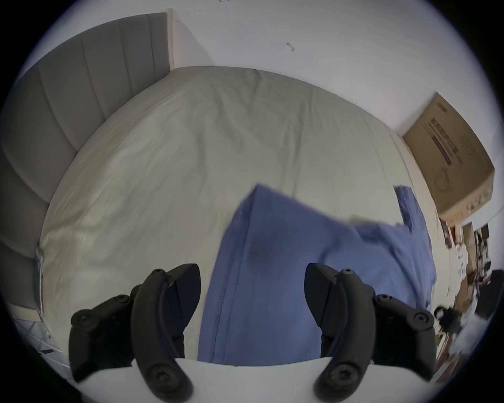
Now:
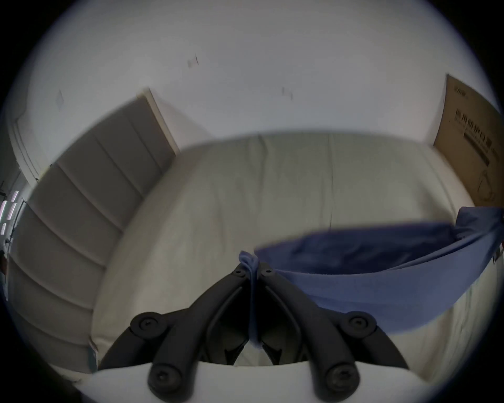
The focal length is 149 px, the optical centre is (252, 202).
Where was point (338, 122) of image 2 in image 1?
[324, 84]
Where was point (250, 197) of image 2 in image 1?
[247, 94]
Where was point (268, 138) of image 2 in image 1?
[264, 73]
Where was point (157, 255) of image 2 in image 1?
[150, 118]
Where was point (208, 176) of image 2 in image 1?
[209, 80]
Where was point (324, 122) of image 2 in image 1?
[313, 80]
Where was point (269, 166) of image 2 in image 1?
[264, 85]
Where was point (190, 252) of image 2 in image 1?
[189, 113]
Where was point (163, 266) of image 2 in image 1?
[156, 124]
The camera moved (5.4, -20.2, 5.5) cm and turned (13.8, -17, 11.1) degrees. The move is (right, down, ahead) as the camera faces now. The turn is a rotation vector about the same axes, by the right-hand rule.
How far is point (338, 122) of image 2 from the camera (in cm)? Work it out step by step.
Same point in image 1: (324, 84)
Lens distortion: too large to triangulate
Depth by eye ≈ 51.2 cm
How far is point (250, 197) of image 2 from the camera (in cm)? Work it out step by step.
Same point in image 1: (247, 94)
Lens distortion: too large to triangulate
Depth by eye ≈ 34.8 cm
